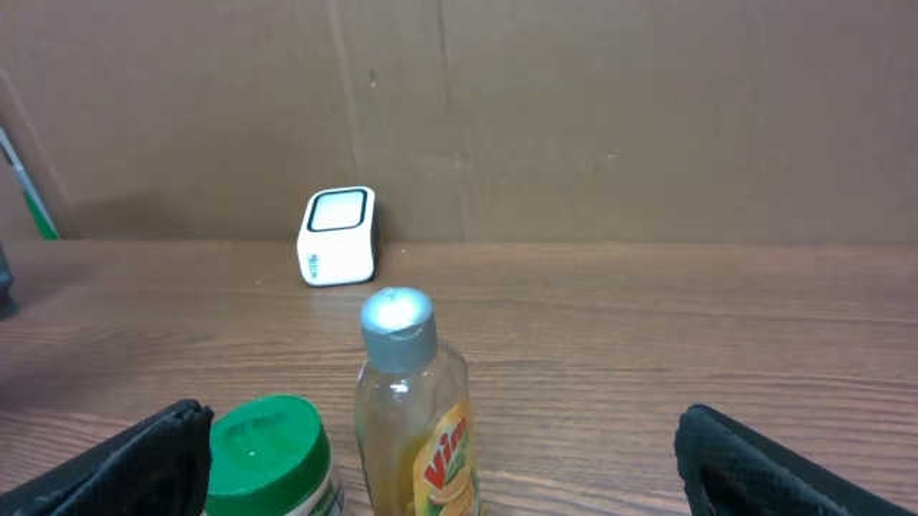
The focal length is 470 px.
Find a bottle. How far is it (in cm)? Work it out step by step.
Pixel: (412, 414)
Edge pixels: (355, 410), (467, 398)
Apparent size = sqrt((467 - 355)**2 + (410 - 398)**2) = 113 px
Real size ~ 5.0 cm
Depth = focal length * real size / apparent size = 470 * 5.0 / 113 = 20.8 cm
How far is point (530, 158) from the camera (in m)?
0.588
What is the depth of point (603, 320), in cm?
44.9
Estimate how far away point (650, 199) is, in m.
0.573
